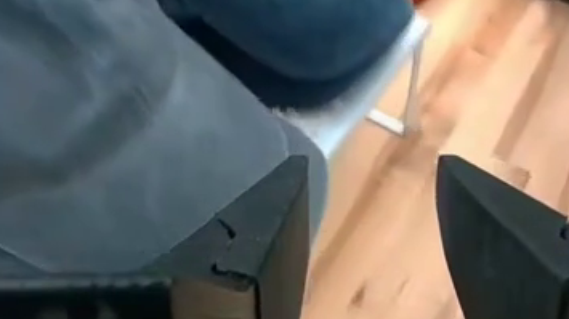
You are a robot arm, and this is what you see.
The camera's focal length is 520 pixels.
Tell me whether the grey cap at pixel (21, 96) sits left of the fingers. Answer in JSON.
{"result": true}

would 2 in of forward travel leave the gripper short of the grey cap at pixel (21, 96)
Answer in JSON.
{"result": true}

